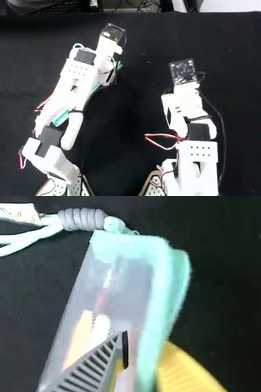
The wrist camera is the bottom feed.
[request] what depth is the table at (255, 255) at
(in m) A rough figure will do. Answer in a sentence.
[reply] The distance from the camera to the table at (255, 255) is 0.19 meters.
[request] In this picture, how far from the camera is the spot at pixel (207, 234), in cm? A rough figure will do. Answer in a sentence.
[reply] From where the picture was taken, the spot at pixel (207, 234) is about 19 centimeters away.
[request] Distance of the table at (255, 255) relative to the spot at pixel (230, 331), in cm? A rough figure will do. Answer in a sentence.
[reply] The spot at pixel (230, 331) and the table at (255, 255) are 6 centimeters apart.
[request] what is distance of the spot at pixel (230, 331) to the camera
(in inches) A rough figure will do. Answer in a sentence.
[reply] The depth of the spot at pixel (230, 331) is 8 inches.
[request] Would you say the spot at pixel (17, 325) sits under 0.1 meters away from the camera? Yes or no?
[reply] no
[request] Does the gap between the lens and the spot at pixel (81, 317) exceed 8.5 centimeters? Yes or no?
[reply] yes
